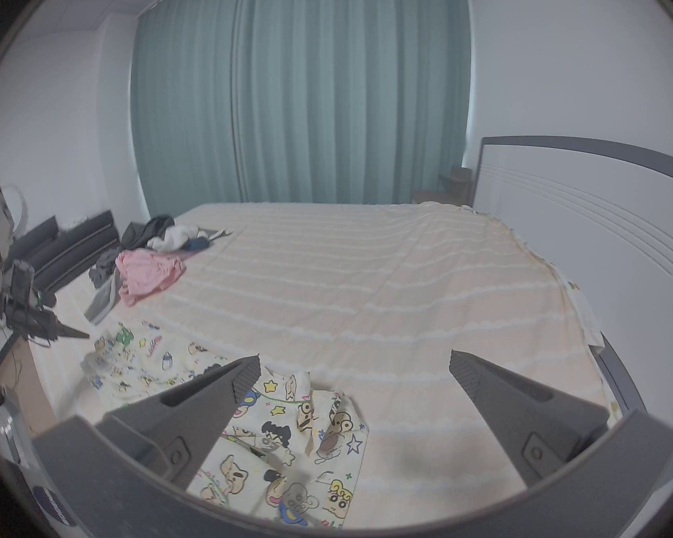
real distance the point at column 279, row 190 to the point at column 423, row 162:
115 cm
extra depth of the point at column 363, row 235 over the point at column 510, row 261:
38 cm
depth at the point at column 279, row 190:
155 cm
